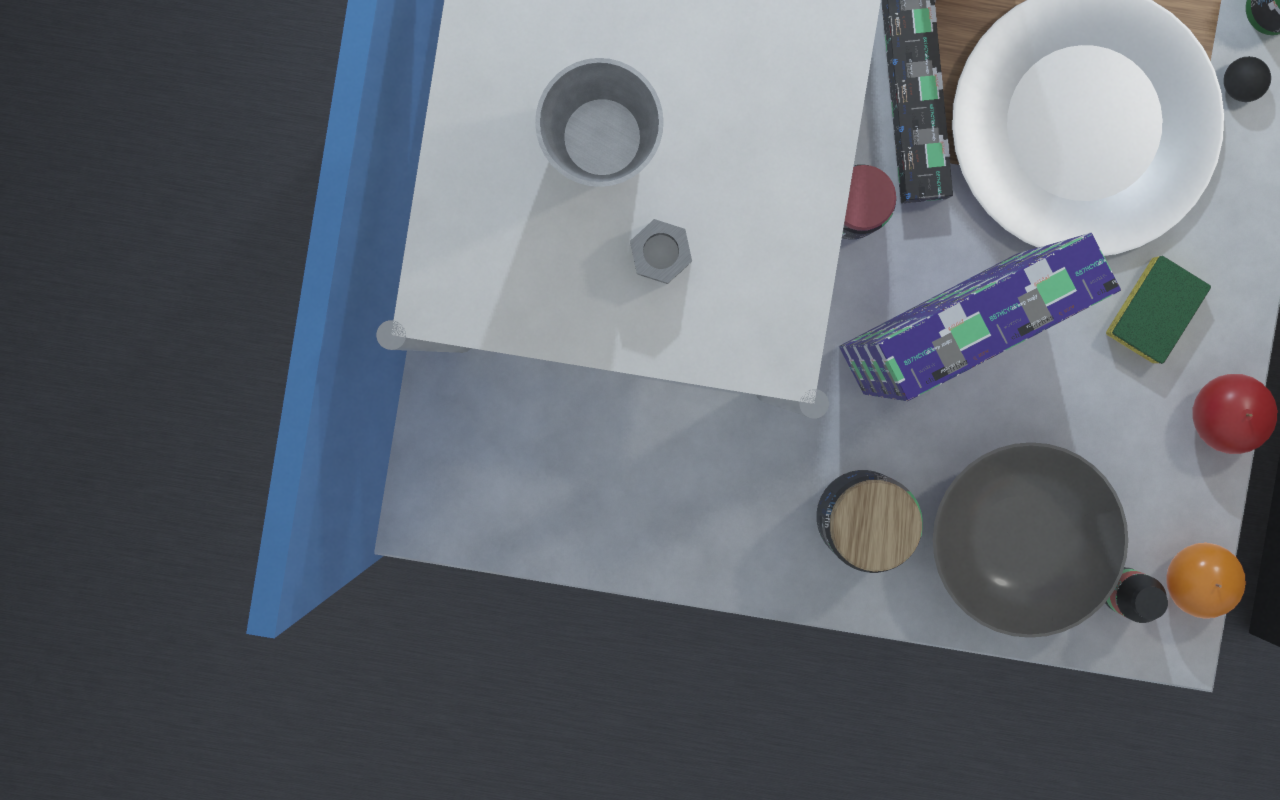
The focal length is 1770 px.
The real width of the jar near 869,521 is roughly 0.10 meters.
